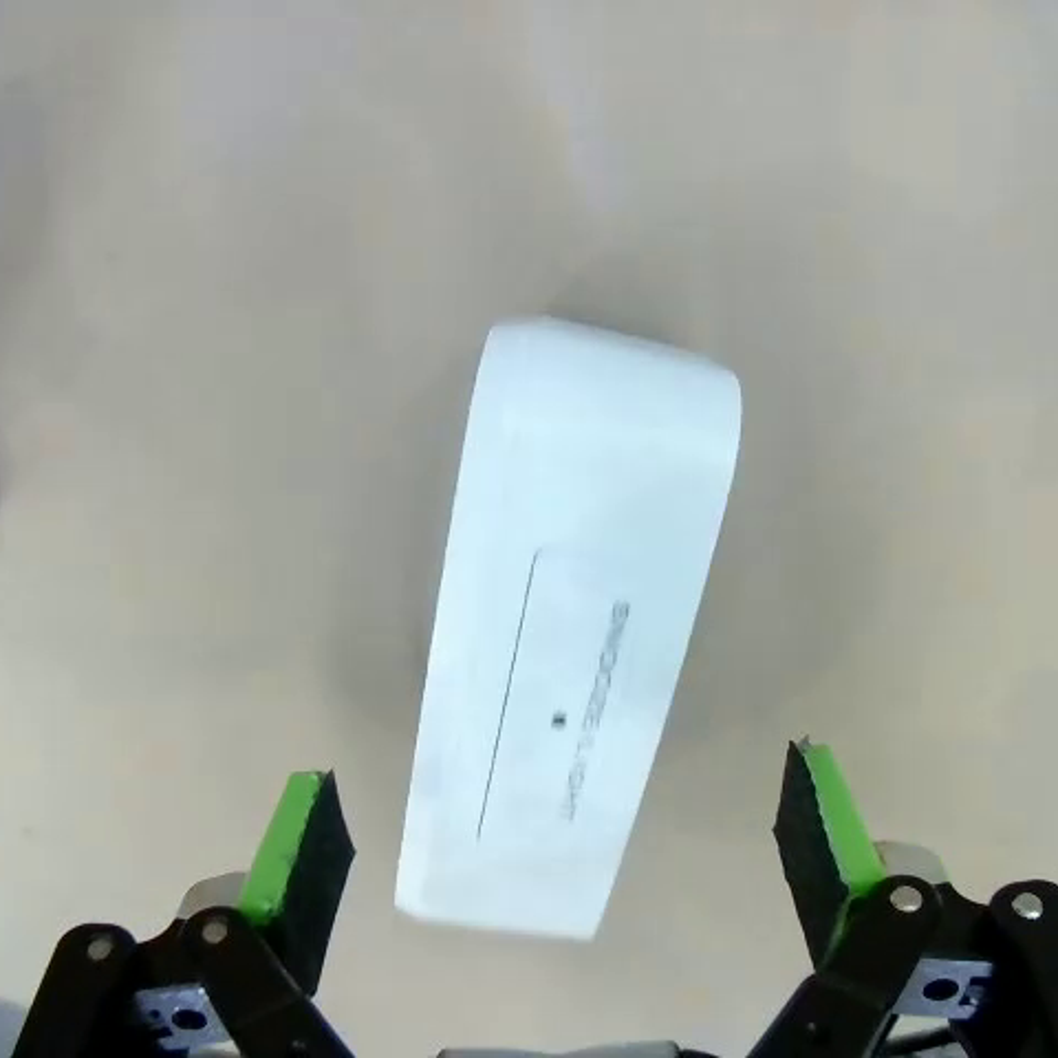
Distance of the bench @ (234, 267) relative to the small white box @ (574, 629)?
14.0 cm.

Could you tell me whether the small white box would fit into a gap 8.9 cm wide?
Yep.

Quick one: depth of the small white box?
14.2 cm.

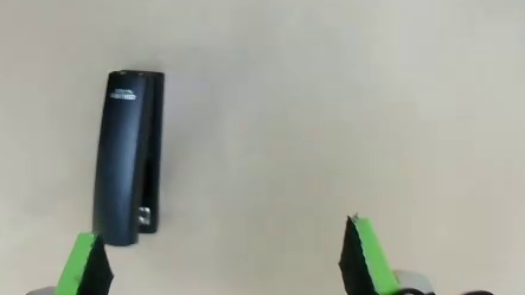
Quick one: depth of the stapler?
26.6 cm.

